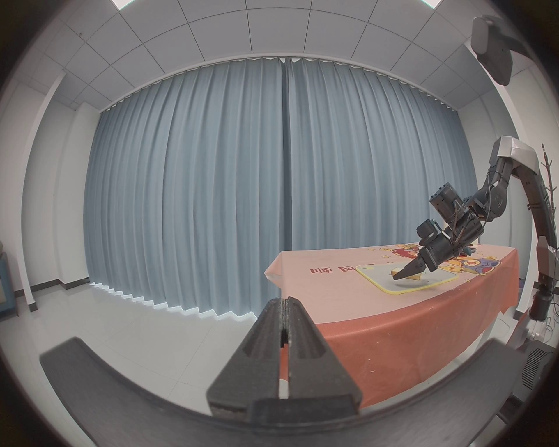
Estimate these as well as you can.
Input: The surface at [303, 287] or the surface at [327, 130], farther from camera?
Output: the surface at [327, 130]
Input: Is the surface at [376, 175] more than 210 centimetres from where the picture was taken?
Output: nope
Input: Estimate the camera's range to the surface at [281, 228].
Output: 124 centimetres
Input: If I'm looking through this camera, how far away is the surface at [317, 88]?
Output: 127 centimetres
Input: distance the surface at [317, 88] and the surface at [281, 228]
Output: 154 centimetres
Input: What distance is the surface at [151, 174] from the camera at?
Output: 125 centimetres
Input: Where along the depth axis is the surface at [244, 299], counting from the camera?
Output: 128 centimetres
